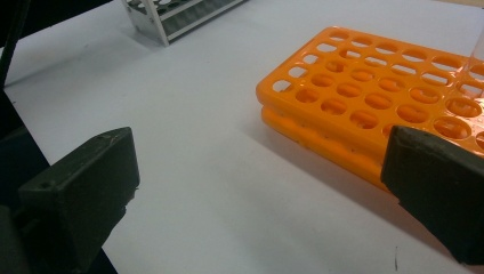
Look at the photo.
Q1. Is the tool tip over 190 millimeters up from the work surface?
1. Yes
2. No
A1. 2.

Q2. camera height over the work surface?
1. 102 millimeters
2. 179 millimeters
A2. 2.

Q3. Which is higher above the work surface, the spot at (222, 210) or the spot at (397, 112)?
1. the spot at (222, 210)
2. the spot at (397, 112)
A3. 2.

